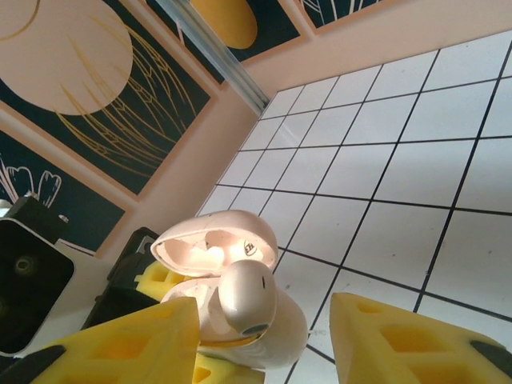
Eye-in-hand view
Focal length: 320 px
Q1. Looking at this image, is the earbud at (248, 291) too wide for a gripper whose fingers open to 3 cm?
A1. No

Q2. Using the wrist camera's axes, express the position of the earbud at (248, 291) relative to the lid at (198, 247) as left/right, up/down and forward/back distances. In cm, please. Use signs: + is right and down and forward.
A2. +1.9, +0.6, -3.3

